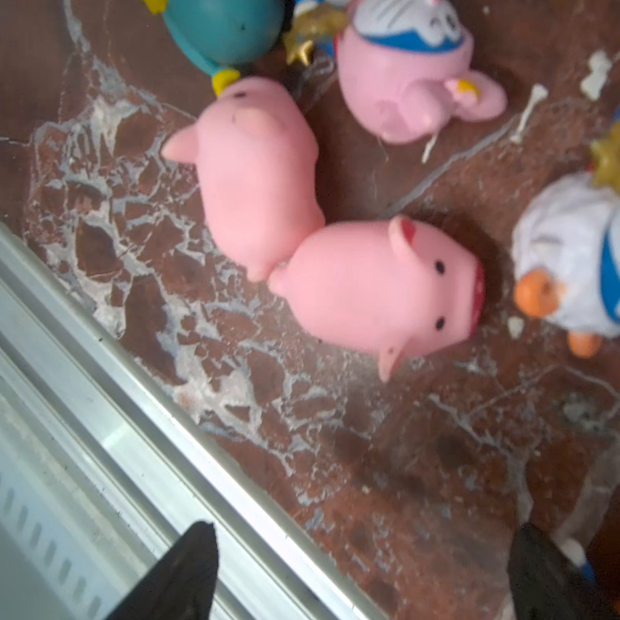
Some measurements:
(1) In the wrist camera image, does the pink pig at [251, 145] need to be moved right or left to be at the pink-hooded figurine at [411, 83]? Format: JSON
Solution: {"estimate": "right"}
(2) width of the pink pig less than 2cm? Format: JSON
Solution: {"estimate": false}
